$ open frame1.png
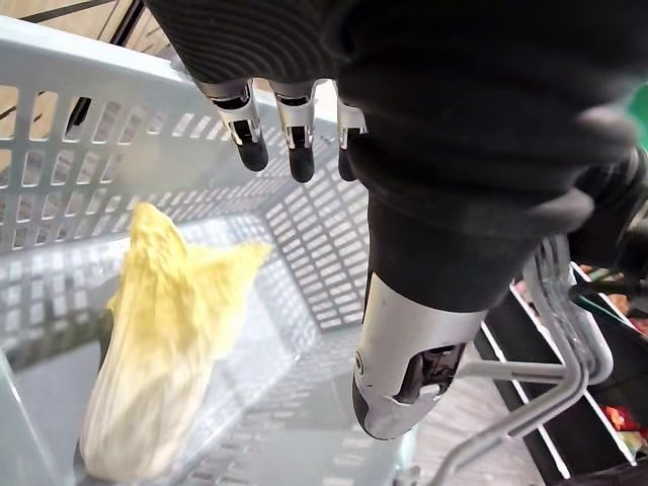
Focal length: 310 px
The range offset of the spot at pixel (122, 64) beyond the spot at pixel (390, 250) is 7.0 centimetres.
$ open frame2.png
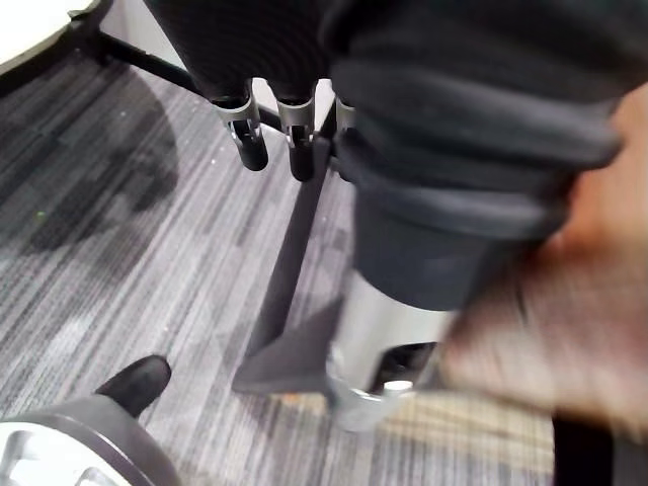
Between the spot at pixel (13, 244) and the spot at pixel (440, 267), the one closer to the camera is the spot at pixel (440, 267).
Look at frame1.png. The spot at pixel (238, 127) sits 13.7 centimetres from the camera.
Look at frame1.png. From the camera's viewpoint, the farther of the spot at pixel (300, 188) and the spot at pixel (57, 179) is the spot at pixel (300, 188).
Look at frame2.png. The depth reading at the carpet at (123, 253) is 56.5 centimetres.
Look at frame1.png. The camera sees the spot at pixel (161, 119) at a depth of 18.8 centimetres.
